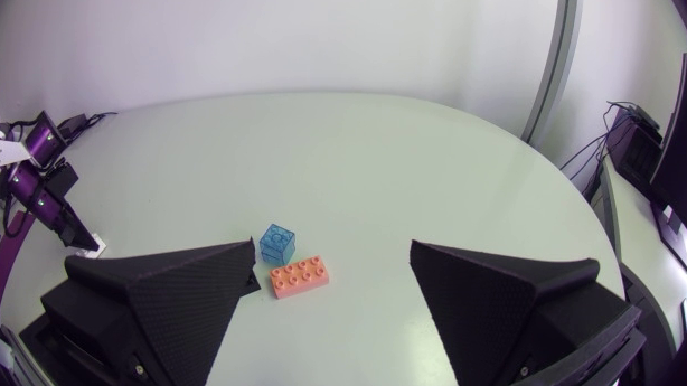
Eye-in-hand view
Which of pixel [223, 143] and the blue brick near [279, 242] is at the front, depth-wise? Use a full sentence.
Out of pixel [223, 143] and the blue brick near [279, 242], closest to the camera is the blue brick near [279, 242].
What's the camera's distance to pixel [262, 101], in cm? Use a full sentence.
From where the picture was taken, pixel [262, 101] is about 65.5 centimeters away.
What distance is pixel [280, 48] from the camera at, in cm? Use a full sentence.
Measured from the camera, pixel [280, 48] is 61.6 centimeters away.
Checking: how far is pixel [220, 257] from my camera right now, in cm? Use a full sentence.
As far as I can tell, pixel [220, 257] is 8.0 centimeters from the camera.
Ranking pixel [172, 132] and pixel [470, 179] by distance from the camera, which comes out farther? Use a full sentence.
Between pixel [172, 132] and pixel [470, 179], the one lying at greater depth is pixel [172, 132].
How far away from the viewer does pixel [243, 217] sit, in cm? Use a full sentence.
The camera is separated from pixel [243, 217] by 35.5 centimeters.
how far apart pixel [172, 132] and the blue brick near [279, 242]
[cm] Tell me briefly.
Straight-line distance, pixel [172, 132] to the blue brick near [279, 242]: 49.7 centimeters.
